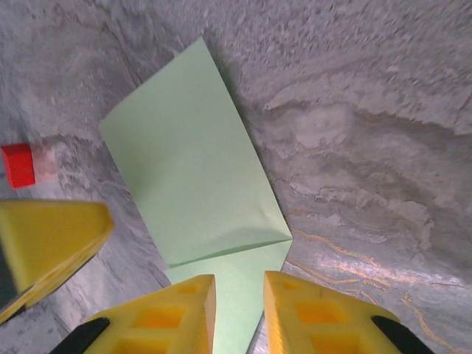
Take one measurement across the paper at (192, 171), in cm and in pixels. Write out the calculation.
Physical span ≈ 15.6 cm
Edge pixels: (149, 80), (260, 316)
Span in the image = √((260 − 149)² + (316 − 80)²) = 261 px
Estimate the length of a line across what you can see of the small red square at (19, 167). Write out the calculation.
Physical span ≈ 6.5 cm
Edge pixels: (15, 143), (22, 186)
Span in the image = √((22 − 15)² + (186 − 143)²) = 44 px
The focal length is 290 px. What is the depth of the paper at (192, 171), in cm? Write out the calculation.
Depth = focal length × physical span ÷ span in the image = 290 × 15.6 ÷ 261 = 17.3 cm
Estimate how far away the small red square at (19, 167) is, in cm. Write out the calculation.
Depth = focal length × physical span ÷ span in the image = 290 × 6.5 ÷ 44 = 42.8 cm
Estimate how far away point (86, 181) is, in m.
0.294
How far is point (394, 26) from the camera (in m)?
0.088
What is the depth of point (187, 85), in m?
0.157
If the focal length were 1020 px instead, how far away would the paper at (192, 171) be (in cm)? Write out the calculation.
Depth = focal length × physical span ÷ span in the image = 1020 × 15.6 ÷ 261 = 61.0 cm
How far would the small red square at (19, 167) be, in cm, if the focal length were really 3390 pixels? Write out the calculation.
Depth = focal length × physical span ÷ span in the image = 3390 × 6.5 ÷ 44 = 500.8 cm
